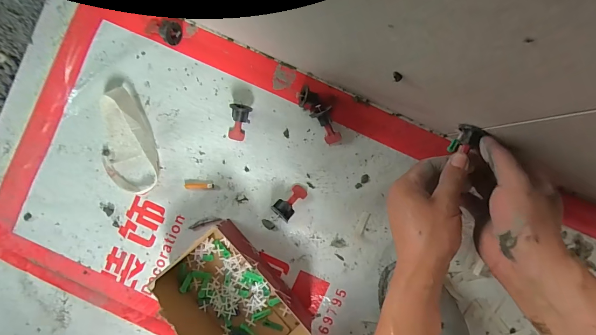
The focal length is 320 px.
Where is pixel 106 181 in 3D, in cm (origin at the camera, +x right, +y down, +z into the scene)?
(-28.2, 2.0, 47.5)

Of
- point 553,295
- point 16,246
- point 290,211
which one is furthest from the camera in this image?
point 16,246

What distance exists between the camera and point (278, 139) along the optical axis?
46.6cm

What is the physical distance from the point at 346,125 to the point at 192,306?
339 mm

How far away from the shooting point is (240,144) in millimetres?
470

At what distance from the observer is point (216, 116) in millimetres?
472

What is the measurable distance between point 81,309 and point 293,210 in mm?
360

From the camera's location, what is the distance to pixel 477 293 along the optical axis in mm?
461

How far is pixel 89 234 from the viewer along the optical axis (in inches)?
19.22

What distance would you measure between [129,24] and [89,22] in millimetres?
67

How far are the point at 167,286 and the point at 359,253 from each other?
0.27 m

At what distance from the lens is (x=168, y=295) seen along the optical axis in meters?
0.43

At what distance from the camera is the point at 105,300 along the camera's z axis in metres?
0.49

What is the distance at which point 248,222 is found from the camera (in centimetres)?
47.5

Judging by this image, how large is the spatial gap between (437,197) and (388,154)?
4.86 inches

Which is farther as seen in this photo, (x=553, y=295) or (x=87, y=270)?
(x=87, y=270)

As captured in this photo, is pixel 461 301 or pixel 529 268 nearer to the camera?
pixel 529 268

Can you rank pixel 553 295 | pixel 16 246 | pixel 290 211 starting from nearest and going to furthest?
pixel 553 295 < pixel 290 211 < pixel 16 246

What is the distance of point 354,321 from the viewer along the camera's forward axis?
475 mm

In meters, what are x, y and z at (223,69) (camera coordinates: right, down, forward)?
(-0.108, -0.142, 0.467)

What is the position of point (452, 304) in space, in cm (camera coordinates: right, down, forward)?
(20.9, 18.5, 43.6)

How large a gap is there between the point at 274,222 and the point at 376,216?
14.9 centimetres
